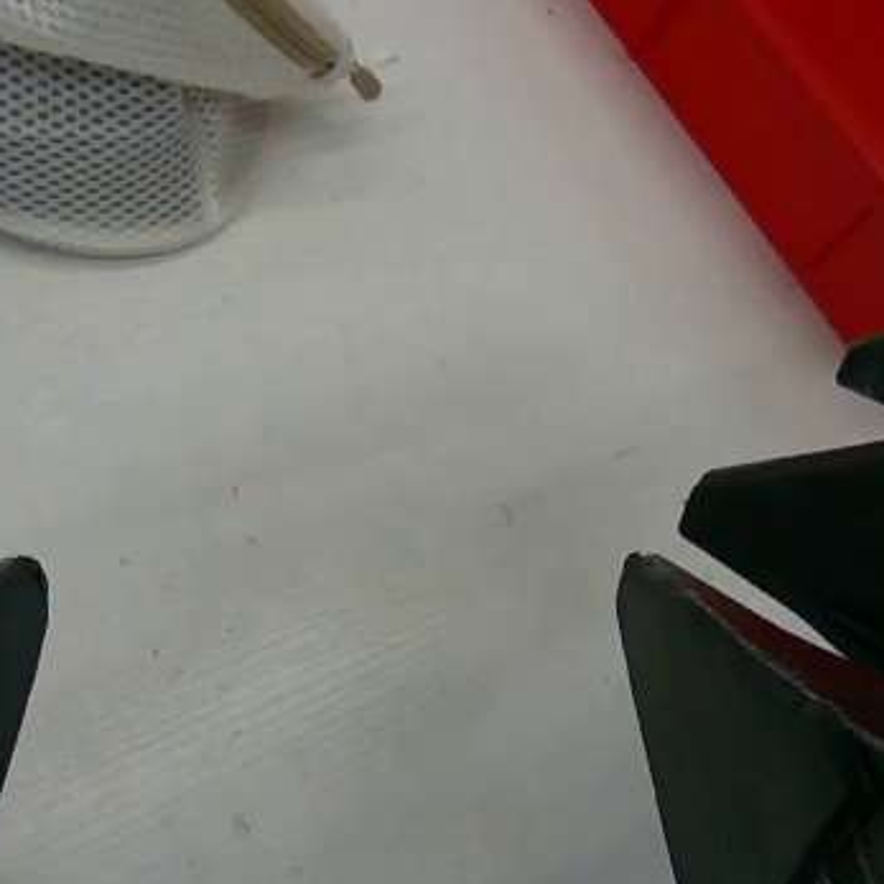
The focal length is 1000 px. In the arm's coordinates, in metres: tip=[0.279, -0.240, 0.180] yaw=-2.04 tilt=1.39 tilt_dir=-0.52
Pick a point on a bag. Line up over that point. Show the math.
Bag: at (59, 11)
Going straight down, the gripper lands at: (196, 784)
Error right in the picture ≈ -0.073 m
Error up in the picture ≈ 0.199 m
Picture right, in the arm's axes = (cos(yaw), sin(yaw)) = (cos(-2.04), sin(-2.04)) = (-0.452, -0.892)
Picture up, in the arm's axes = (-sin(yaw), cos(yaw)) = (0.892, -0.452)
Move = error right · picture right + error up · picture up = -0.073 · (-0.452, -0.892) + 0.199 · (0.892, -0.452) = (0.211, -0.025) m
New position = tip + move = (0.279, -0.240) + (0.211, -0.025) = (0.490, -0.265) m
Length of the move = √(0.211² + (-0.025)²) = 0.212 m
Already lined up (within 0.02 m)? 0.212 ≥ 0.02, so no
